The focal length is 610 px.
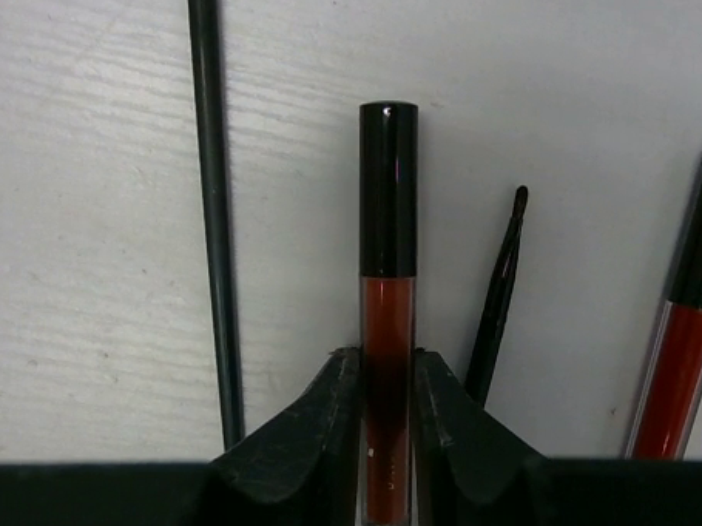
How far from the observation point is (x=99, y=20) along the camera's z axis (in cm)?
13.7

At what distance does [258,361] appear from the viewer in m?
0.150

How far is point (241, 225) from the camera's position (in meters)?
0.144

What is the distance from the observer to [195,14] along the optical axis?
135 mm

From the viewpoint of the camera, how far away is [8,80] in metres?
0.139

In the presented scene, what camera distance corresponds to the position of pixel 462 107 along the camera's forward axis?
0.141m

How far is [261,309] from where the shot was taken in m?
0.147

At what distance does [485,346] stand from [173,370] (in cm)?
7.6

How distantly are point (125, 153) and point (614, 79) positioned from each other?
0.377ft

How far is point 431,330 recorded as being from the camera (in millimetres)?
149

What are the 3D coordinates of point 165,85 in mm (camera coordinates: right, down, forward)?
(-41, -40, 140)

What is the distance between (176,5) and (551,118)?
8.9cm

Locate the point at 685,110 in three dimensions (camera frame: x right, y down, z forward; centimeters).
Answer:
(8.0, -3.7, 14.1)

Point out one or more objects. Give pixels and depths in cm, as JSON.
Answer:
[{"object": "red tube", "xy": [388, 289], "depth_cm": 13.6}, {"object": "white table", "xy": [54, 313], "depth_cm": 14.7}, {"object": "small black brush", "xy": [497, 289], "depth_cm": 14.6}, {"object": "thin black pencil", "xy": [212, 190], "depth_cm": 14.1}]

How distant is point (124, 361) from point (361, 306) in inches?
2.34
